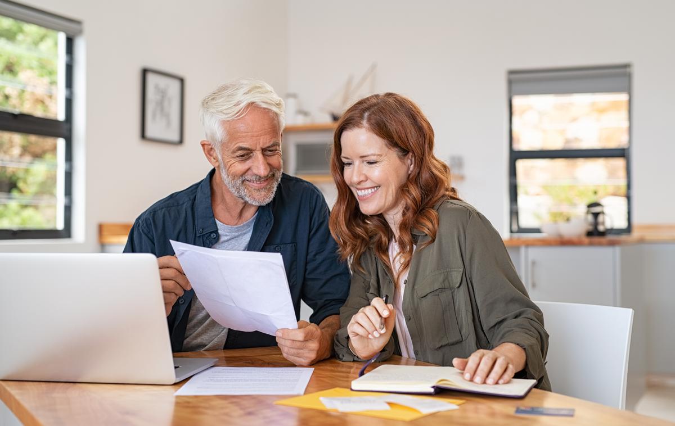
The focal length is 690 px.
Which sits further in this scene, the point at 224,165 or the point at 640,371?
the point at 640,371

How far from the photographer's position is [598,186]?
5.19 m

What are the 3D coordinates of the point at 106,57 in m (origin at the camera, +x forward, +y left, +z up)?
(3.85, 1.29, 0.87)

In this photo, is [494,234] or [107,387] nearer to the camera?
[107,387]

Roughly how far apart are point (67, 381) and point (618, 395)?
1.13 metres

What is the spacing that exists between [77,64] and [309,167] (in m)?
2.22

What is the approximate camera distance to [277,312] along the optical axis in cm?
135

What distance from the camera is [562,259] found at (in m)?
3.78

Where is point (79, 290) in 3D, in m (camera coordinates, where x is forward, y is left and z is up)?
(1.18, 0.44, -0.13)

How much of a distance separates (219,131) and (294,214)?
12.2 inches

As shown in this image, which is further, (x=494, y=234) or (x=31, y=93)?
(x=31, y=93)

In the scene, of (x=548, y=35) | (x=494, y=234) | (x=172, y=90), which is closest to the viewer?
(x=494, y=234)

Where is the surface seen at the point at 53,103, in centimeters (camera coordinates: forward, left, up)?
(369, 152, 59)

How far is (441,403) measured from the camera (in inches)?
42.8

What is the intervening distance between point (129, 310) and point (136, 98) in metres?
3.10

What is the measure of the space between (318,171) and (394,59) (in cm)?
109

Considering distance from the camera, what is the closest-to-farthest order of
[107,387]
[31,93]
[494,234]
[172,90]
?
[107,387], [494,234], [31,93], [172,90]

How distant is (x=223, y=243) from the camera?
6.27 ft

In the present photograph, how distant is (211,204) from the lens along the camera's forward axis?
6.25 feet

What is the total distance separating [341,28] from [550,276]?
2935 millimetres

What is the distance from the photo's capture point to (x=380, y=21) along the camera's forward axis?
18.4 ft

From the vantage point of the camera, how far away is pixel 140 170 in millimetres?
4094

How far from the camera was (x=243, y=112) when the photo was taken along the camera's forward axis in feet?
5.93
